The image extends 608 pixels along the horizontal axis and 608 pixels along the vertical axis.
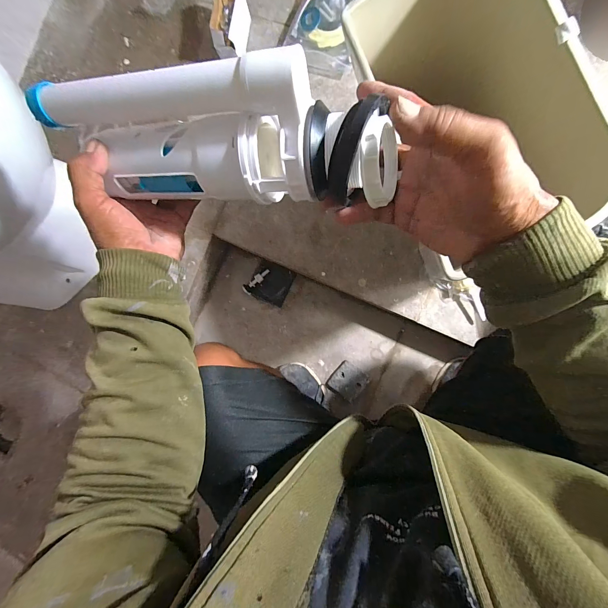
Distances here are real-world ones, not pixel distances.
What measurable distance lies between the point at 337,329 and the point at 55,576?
1.972 ft

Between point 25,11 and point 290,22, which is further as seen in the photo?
point 25,11

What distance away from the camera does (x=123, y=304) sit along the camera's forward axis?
265 millimetres

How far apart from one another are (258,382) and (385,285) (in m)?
0.36

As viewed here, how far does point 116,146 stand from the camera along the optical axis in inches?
10.98

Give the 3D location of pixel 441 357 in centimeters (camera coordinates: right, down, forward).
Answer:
(32.4, 12.6, 67.0)

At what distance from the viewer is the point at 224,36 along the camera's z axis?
604 mm

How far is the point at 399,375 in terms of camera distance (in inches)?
26.97

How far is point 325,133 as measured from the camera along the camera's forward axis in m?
0.22

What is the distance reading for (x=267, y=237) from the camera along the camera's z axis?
0.66m

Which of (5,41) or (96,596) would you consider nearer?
(96,596)

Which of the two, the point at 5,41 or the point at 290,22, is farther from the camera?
the point at 5,41

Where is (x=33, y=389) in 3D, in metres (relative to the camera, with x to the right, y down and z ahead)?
(-0.721, 0.227, 0.758)

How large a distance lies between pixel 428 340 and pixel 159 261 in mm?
597

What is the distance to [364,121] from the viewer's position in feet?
0.67

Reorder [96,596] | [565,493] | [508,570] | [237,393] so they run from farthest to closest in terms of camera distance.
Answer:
[237,393]
[565,493]
[96,596]
[508,570]

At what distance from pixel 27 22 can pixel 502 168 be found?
1277mm

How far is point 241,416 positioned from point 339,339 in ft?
1.32

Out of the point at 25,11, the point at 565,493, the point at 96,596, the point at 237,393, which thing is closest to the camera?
the point at 96,596

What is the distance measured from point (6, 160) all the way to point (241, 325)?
51.0 cm

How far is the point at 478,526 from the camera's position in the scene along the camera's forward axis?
0.535 ft

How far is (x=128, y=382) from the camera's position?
0.874 feet

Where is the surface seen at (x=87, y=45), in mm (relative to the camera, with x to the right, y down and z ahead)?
(-566, -675, 743)
